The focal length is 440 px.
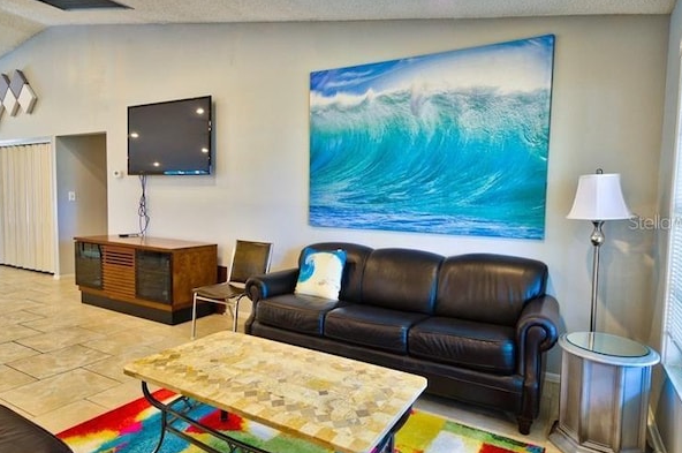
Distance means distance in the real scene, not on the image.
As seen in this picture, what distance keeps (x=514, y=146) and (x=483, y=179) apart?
312 mm

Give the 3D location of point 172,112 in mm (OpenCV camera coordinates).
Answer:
(-1825, -1235, 4723)

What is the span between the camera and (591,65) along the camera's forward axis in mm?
2886

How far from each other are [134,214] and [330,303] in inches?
132

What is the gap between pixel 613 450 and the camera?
6.91 ft

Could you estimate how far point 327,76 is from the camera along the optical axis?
387 cm

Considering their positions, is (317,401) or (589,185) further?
(589,185)

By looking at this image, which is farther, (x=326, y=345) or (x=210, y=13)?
(x=210, y=13)

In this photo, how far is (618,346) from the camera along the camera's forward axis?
2.25 meters

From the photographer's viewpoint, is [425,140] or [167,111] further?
[167,111]

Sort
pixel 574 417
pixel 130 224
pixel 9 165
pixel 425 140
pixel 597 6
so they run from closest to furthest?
pixel 574 417
pixel 597 6
pixel 425 140
pixel 130 224
pixel 9 165

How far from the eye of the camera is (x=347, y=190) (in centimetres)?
384

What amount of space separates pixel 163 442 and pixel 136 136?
3.80 metres

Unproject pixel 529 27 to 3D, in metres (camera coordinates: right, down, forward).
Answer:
(1.33, -1.41, 3.04)

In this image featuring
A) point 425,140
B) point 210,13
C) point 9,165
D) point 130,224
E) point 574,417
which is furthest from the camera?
point 9,165

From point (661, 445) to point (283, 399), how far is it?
6.39ft

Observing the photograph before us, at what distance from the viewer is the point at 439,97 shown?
3360mm

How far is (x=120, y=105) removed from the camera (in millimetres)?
5357

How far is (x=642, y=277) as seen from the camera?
279 cm

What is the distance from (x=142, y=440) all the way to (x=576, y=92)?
11.1 feet

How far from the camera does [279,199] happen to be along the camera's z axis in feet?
14.0

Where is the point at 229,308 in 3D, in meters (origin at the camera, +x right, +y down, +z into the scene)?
(-1.13, 0.83, 4.44)

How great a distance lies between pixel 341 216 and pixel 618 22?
2437 millimetres
